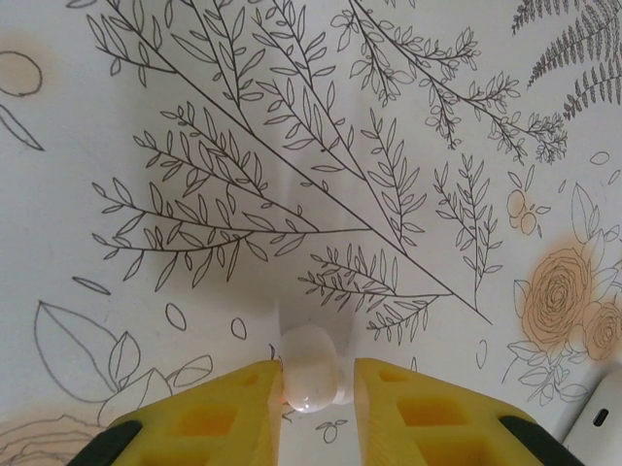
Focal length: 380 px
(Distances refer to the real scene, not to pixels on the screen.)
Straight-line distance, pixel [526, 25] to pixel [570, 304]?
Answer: 4.3 inches
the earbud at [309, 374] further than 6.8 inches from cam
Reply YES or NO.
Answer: NO
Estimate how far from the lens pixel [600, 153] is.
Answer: 5.8 inches
